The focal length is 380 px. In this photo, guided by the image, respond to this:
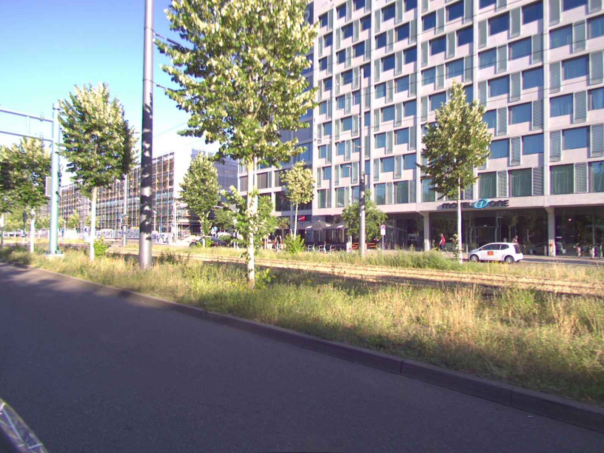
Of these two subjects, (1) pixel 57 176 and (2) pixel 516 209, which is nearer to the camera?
(1) pixel 57 176

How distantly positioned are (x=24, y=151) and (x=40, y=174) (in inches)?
56.0

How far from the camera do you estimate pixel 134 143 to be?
51.2ft

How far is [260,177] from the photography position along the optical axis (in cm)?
6053

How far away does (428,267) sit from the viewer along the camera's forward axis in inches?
583

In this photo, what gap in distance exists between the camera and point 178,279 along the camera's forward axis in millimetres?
9443

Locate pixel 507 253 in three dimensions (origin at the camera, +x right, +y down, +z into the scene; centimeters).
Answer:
(1458, 185, 2657)

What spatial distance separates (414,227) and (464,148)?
64.3 m

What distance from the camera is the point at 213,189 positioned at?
96.0 ft

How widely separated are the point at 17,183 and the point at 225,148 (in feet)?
67.1

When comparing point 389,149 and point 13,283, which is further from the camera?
point 389,149

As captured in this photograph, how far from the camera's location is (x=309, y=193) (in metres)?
22.9

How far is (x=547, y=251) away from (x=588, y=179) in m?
12.5

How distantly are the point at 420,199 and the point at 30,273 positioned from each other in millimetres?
34135

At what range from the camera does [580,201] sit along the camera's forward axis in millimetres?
29673

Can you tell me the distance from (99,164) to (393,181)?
106ft

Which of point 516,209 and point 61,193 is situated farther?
point 516,209

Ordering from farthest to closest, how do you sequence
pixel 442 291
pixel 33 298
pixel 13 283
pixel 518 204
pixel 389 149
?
pixel 389 149 > pixel 518 204 > pixel 13 283 > pixel 33 298 > pixel 442 291

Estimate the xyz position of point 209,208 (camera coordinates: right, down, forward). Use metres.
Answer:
(-7.25, -1.41, 29.58)

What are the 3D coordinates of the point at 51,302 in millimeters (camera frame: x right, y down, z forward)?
(-5364, 1584, 8105)

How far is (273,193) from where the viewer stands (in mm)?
58000

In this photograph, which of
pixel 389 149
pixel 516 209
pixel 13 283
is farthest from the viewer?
pixel 389 149

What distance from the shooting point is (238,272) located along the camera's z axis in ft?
35.3
